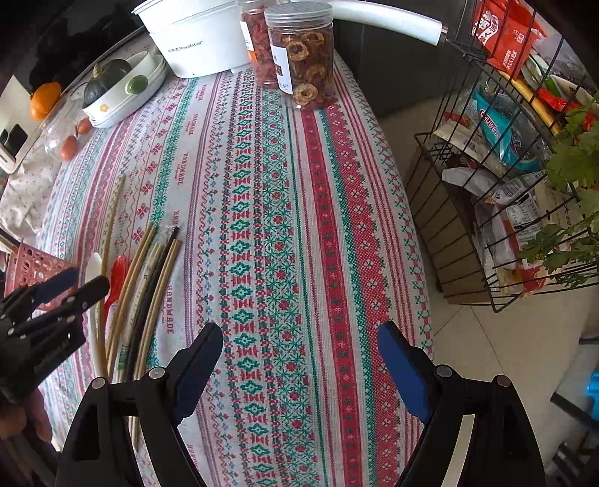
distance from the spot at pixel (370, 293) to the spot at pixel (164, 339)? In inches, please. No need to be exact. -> That's roughly 7in.
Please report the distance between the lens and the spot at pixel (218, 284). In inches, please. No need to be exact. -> Approximately 7in.
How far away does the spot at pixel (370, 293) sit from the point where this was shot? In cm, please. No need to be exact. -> I'd estimate 15cm.
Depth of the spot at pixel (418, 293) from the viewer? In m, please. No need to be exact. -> Estimated at 0.15m.
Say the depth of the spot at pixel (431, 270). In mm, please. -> Somewhere near 452mm.
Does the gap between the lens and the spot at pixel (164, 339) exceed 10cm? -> Yes
